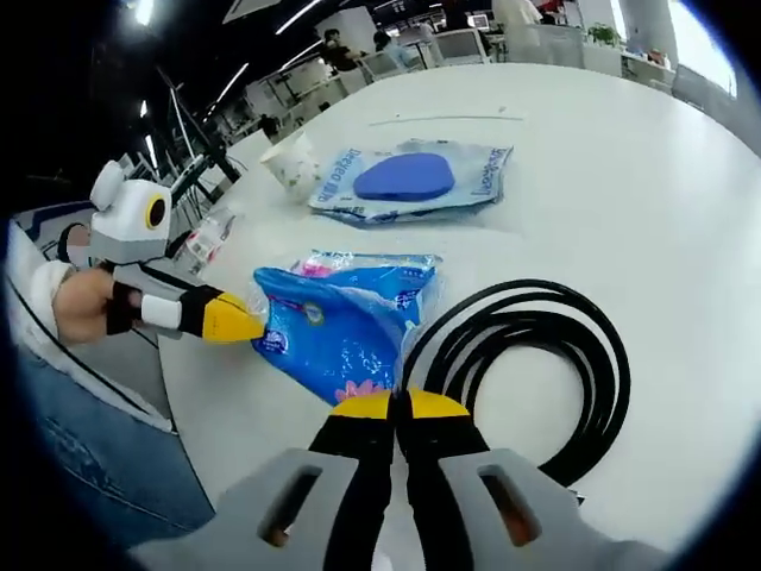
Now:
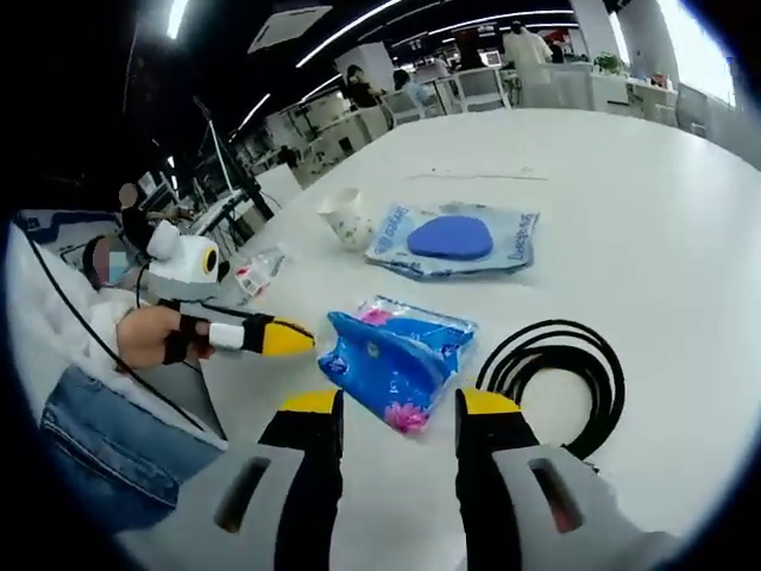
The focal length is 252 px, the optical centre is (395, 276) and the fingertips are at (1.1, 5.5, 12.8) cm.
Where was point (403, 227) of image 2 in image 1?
[352, 170]
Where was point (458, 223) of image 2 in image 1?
[414, 160]
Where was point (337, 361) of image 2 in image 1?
[271, 336]
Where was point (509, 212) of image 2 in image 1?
[477, 146]
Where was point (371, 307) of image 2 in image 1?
[308, 263]
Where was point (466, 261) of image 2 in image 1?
[421, 201]
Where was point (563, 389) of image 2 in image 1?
[541, 371]
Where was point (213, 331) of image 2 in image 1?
[145, 305]
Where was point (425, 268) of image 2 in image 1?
[368, 211]
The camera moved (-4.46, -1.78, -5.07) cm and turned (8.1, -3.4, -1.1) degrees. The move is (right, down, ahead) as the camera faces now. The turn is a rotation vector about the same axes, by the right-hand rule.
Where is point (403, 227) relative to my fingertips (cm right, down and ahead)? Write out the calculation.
Same point in image 1: (352, 170)
Lens distortion: too large to triangulate
Depth ≈ 35.0 cm
Right of the camera = (x - centre x) * depth / focal length = (403 - 395) * 35.0 / 252 = 1.1 cm
Down from the camera = (y - centre y) * depth / focal length = (227 - 276) * 35.0 / 252 = -6.8 cm
From the fingertips = (right, down, depth) - fingertips = (1.1, -6.8, 35.0) - (1.1, 5.5, 12.8) = (0.0, -12.3, 22.2) cm
Between the fingers? no
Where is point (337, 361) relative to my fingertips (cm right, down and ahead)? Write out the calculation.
Same point in image 1: (271, 336)
Lens distortion: too large to triangulate
Depth ≈ 23.4 cm
Right of the camera ≈ -5.7 cm
Down from the camera ≈ 8.3 cm
From the fingertips = (right, down, depth) - fingertips = (-5.7, 8.3, 23.4) - (1.1, 5.5, 12.8) = (-6.8, 2.8, 10.6) cm
Between the fingers? no
